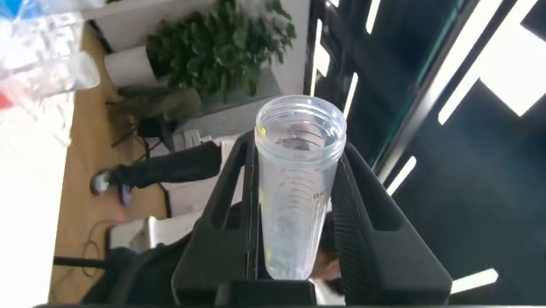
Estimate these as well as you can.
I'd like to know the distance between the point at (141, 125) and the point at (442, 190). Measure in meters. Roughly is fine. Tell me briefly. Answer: The distance of the point at (141, 125) from the point at (442, 190) is about 3.79 m.
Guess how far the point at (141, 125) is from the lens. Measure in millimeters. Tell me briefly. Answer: Seen from the camera, the point at (141, 125) lies at a depth of 2624 mm.
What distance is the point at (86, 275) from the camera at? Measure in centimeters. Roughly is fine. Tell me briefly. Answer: The point at (86, 275) lies at roughly 149 cm from the camera.
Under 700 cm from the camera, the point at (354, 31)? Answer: Yep.
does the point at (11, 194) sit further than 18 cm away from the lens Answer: Yep.
